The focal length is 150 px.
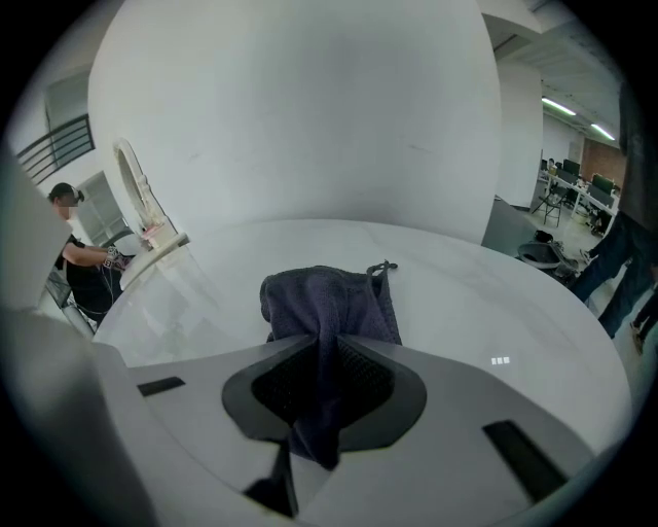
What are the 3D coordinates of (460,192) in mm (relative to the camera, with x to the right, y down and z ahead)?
(247, -126, 227)

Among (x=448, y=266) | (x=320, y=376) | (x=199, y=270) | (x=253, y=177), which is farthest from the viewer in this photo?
(x=253, y=177)

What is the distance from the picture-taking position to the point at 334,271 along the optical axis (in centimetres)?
12.1

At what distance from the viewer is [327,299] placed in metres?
0.110

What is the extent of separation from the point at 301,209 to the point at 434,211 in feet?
0.966

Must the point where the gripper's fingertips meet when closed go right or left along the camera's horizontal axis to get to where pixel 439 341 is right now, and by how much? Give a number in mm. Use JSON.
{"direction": "right", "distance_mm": 91}

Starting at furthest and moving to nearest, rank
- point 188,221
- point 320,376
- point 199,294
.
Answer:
point 188,221, point 199,294, point 320,376

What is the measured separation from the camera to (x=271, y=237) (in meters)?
0.309

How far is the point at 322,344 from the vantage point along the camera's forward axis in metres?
0.101

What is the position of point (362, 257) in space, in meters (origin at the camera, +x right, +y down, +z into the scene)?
(0.042, -0.003, 0.193)

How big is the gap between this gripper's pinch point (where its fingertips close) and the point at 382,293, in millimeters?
56

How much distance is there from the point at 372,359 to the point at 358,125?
32.9cm

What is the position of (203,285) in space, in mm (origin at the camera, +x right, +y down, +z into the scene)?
(-221, 45, 227)

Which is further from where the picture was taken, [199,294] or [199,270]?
[199,270]

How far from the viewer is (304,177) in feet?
1.034

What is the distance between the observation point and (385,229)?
23.6 cm

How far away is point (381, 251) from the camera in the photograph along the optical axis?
19.4 centimetres

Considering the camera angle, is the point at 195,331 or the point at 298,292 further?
the point at 195,331

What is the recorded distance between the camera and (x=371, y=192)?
0.290 m

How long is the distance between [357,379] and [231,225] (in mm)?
578

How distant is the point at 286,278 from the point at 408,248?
15.3 centimetres

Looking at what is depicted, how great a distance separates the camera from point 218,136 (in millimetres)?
302

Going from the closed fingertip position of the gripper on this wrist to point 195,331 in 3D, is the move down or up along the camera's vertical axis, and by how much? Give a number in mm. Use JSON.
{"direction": "down", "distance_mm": 38}

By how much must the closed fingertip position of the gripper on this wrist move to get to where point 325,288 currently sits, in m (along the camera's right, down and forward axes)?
(0.004, -0.032, 0.006)

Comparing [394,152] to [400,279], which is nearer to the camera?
[400,279]

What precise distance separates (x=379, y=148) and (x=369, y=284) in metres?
0.256

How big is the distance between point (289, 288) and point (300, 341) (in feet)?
0.140
